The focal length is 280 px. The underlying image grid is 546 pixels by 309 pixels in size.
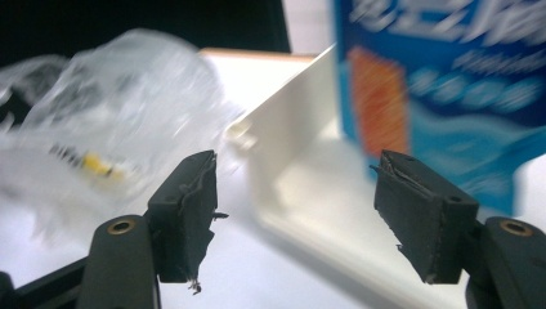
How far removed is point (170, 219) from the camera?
6.9 cm

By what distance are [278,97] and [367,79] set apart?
0.075 m

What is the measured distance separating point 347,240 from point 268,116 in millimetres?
120

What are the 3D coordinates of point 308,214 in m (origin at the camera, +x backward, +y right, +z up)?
(-0.241, 0.031, -0.052)

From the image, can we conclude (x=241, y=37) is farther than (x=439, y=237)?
Yes

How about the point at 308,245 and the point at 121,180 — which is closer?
the point at 308,245

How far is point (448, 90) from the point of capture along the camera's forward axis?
178mm

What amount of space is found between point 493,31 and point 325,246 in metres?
0.169

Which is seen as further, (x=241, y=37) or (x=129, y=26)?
(x=241, y=37)

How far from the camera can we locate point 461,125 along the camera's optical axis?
0.604ft

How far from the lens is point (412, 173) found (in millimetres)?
81

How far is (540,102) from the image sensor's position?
0.150 meters

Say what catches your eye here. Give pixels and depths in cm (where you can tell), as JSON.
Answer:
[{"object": "blurred pouch", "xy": [439, 84], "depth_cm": 18.0}, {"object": "bag", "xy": [117, 97]}]

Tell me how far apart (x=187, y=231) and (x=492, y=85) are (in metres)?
0.183

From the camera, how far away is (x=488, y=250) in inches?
2.34

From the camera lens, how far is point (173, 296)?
21.0 cm

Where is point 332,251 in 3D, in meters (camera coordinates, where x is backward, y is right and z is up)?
(-0.210, 0.045, -0.073)

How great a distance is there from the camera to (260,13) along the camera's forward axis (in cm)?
137.0
